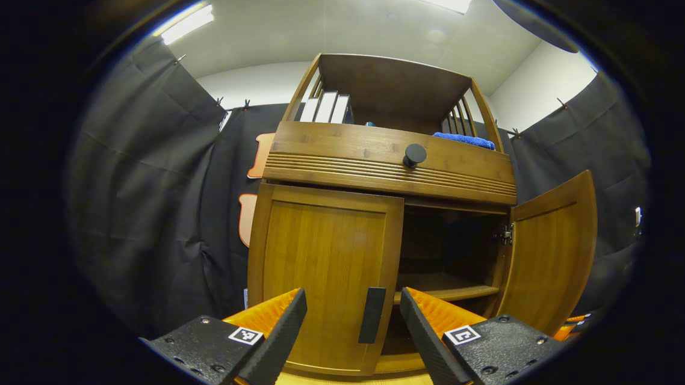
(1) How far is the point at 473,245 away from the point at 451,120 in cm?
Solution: 63.6cm
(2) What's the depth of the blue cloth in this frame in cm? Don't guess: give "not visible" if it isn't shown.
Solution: 40.3cm
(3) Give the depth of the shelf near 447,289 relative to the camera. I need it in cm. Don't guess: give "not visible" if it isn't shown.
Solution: 36.4cm
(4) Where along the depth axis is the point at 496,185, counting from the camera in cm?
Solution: 33.6cm
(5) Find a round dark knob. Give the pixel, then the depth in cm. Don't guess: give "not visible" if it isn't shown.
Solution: 415,154, 32.3cm
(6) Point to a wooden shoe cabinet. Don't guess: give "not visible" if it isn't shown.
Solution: 386,163
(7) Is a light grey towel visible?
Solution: Nope
